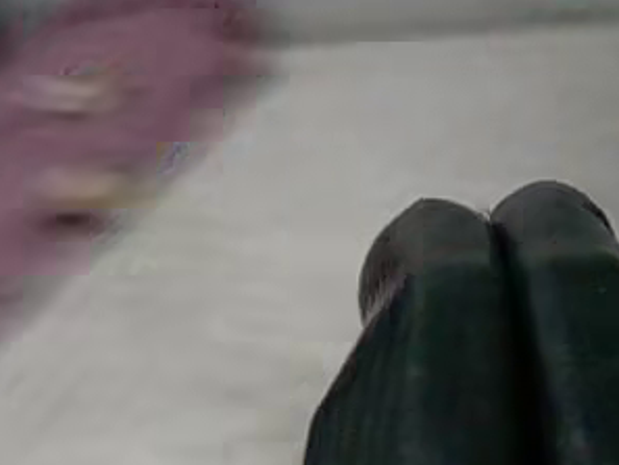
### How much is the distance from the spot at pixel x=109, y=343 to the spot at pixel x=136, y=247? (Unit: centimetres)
Around 15.2 cm.

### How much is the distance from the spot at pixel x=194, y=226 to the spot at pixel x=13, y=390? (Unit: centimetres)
Around 24.4 cm.

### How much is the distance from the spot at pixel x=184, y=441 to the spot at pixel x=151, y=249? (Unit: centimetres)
Around 29.5 cm.

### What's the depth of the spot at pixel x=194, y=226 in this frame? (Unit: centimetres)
I'd estimate 92.5 cm.

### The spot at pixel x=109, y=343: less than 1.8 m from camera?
yes

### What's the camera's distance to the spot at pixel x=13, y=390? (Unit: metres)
Looks like 0.773 m.

